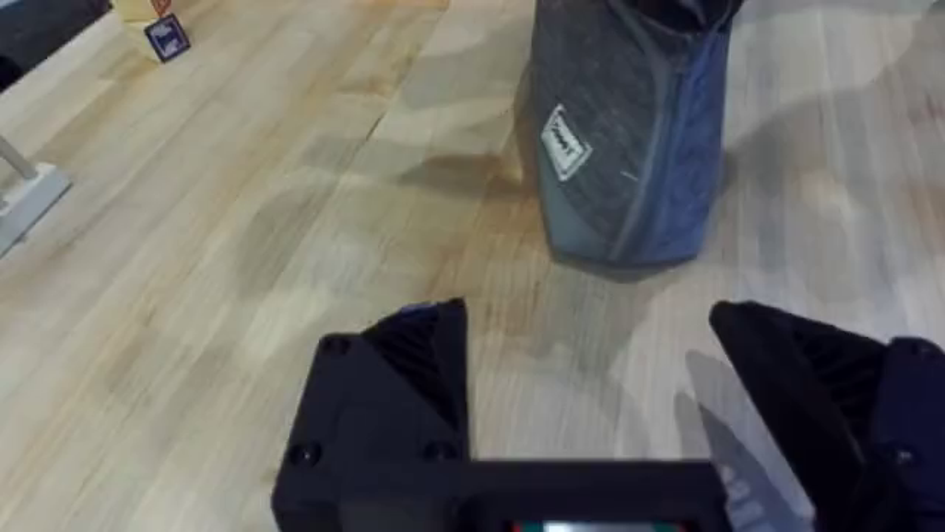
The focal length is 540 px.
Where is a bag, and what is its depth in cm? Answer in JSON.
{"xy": [628, 135], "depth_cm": 22.6}
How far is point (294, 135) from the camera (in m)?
0.360
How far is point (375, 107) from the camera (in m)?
0.371
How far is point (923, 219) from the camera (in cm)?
27.6
